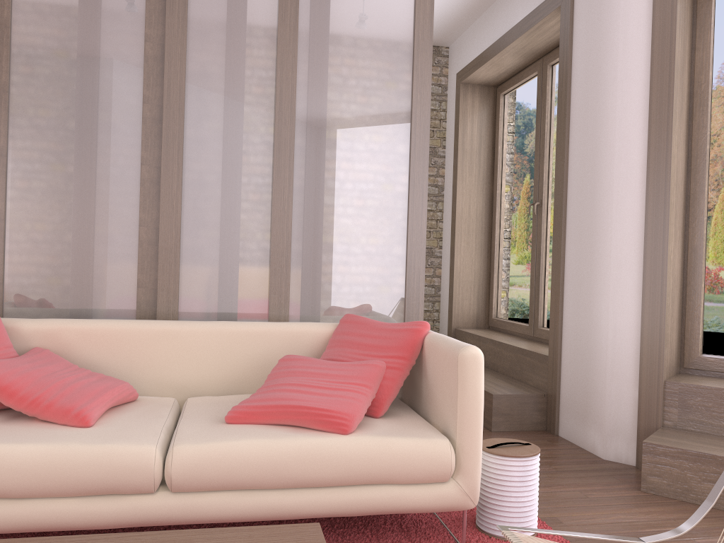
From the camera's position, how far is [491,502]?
239cm

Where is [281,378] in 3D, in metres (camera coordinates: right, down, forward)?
(-0.32, 0.43, 2.49)

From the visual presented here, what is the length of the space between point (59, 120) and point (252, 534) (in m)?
2.34

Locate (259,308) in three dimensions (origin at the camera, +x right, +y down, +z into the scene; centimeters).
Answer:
(-51, 19, 315)

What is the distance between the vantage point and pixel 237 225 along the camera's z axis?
3.13 meters

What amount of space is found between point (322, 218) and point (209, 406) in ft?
3.62

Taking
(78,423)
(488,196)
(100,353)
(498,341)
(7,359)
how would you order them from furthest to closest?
(488,196) → (498,341) → (100,353) → (7,359) → (78,423)

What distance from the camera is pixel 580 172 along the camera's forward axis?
12.5 ft

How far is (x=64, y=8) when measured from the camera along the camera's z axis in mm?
2990

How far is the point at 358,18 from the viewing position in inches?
125

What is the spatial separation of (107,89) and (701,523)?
3.30m

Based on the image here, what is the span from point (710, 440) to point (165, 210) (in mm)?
2872

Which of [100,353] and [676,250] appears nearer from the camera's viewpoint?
[100,353]

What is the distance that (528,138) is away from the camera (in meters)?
5.23

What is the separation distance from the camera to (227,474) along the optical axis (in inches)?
80.1

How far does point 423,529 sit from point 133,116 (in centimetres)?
231

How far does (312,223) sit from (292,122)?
0.51 metres

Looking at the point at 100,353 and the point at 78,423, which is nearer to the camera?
the point at 78,423

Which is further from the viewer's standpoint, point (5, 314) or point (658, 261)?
point (658, 261)

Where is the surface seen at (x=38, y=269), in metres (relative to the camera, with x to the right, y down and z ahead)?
(-1.54, -0.01, 2.98)

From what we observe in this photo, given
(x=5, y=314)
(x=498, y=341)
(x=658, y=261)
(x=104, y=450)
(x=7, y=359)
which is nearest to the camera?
(x=104, y=450)

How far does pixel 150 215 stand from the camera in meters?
3.07

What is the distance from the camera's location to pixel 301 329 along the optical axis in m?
2.90
